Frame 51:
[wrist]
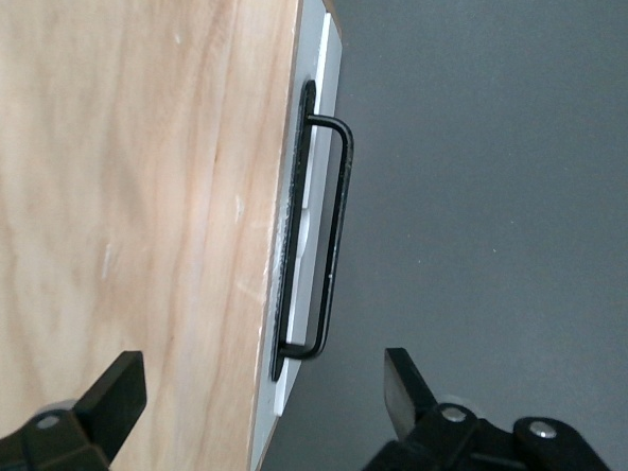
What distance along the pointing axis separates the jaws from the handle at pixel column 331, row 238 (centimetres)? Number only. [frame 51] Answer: 10.5
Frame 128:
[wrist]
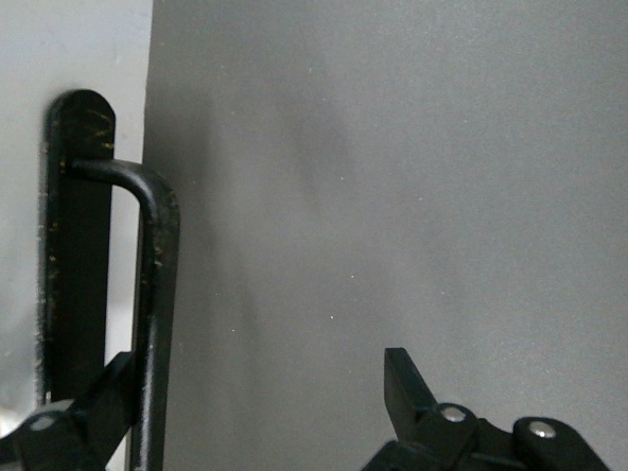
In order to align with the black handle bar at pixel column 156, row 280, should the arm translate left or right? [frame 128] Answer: left
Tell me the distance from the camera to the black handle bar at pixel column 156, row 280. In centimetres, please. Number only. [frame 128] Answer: 12.4
